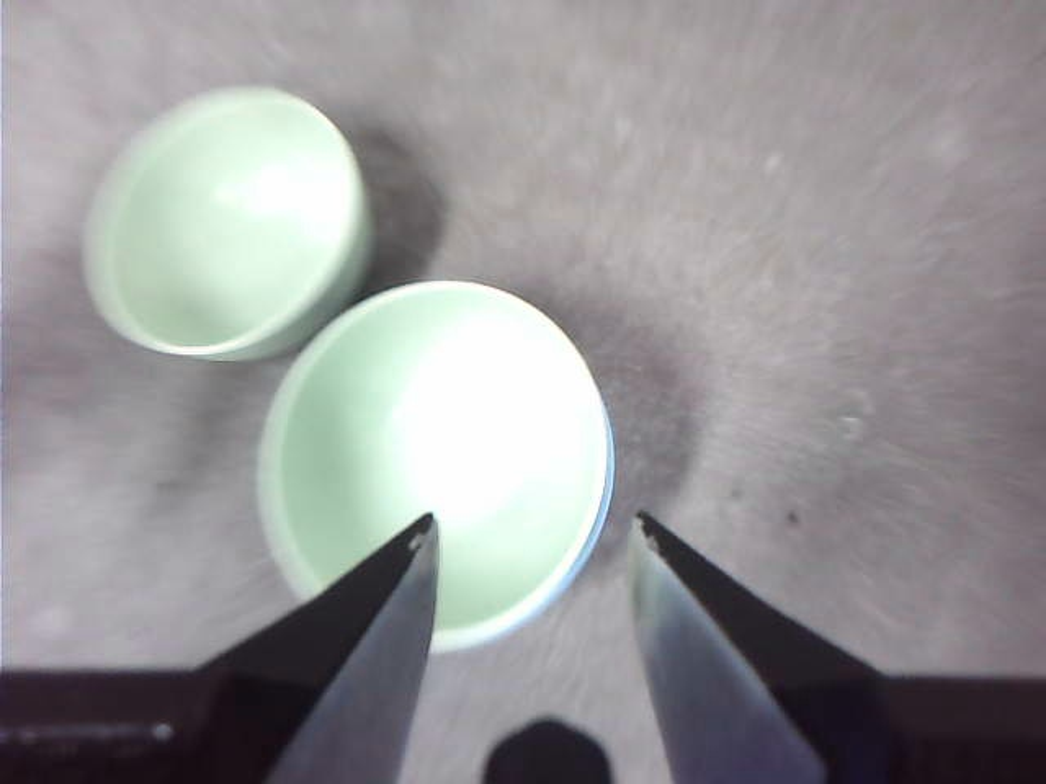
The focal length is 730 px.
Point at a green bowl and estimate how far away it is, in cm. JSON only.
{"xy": [445, 400], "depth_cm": 34.2}
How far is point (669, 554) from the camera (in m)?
0.112
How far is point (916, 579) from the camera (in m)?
0.286
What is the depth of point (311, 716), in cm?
7.3
